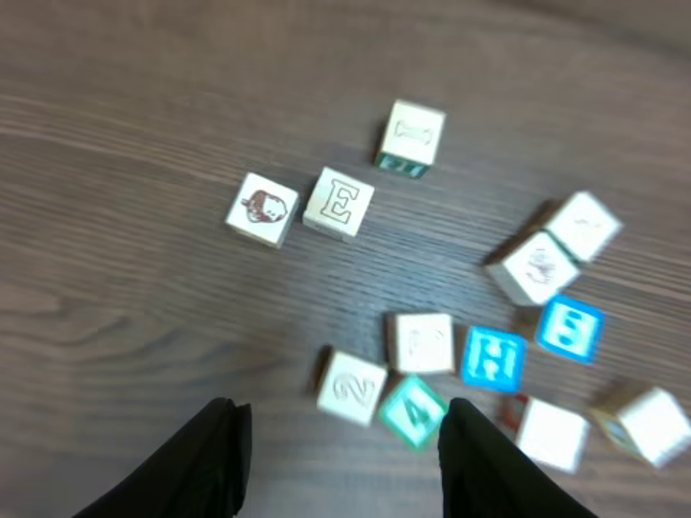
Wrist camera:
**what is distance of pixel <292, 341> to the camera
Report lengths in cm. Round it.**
27 centimetres or so.

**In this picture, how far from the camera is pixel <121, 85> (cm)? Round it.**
About 28 centimetres from the camera.

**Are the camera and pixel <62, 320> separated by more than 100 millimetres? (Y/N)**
Y

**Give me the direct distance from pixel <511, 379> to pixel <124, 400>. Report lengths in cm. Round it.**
I'd say 22 centimetres.

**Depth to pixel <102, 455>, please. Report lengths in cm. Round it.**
It's 26 centimetres away.

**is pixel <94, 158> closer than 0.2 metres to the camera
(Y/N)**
N

